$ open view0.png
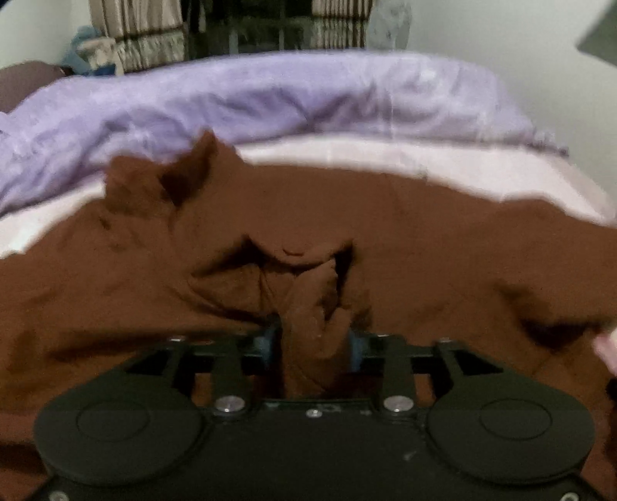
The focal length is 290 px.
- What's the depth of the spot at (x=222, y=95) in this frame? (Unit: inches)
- 15.1 in
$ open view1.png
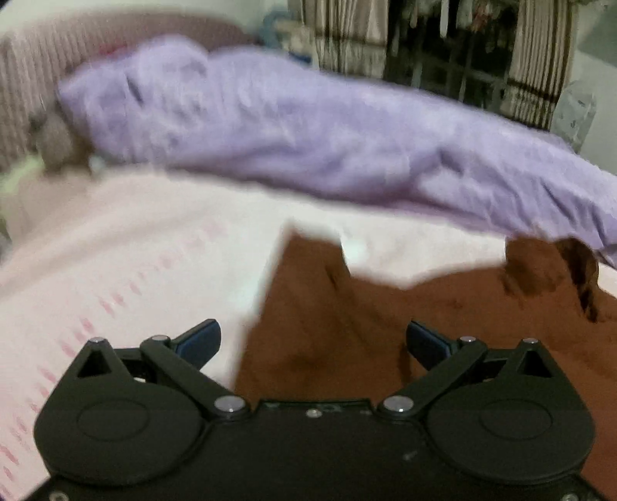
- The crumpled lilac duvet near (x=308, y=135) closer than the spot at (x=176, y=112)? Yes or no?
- yes
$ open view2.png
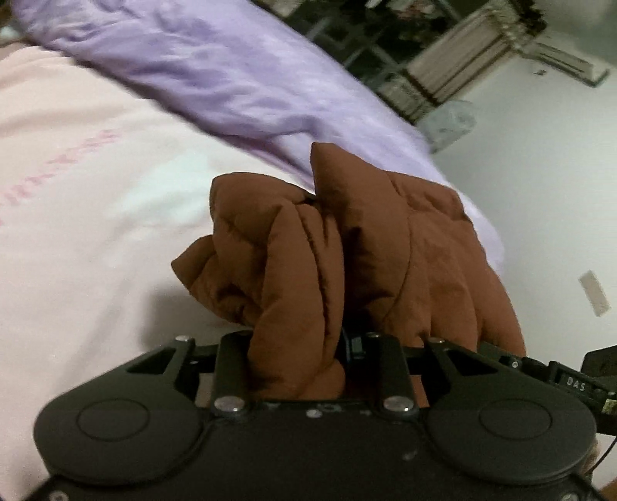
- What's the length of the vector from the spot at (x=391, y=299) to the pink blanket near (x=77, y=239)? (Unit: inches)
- 9.2 in
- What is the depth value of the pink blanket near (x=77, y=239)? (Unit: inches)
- 6.8 in
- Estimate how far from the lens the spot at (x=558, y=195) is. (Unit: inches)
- 51.2 in
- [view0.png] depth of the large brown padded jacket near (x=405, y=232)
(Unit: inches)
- 8.6 in
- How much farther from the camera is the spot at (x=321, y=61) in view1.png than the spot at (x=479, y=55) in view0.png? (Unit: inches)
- 24.9 in
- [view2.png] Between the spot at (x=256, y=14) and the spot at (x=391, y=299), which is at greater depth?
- the spot at (x=256, y=14)
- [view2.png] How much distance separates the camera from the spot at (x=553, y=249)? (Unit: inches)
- 49.2 in
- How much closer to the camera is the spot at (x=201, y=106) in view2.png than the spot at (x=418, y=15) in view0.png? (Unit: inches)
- 47.6 in
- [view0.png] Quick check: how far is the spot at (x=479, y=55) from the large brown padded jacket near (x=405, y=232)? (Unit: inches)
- 67.4 in
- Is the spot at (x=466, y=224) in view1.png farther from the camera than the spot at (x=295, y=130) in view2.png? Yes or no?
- no
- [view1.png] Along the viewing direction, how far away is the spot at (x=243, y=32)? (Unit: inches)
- 58.1 in
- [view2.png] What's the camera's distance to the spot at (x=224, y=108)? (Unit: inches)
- 14.2 in
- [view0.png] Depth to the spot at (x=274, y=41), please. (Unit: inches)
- 114.9 in
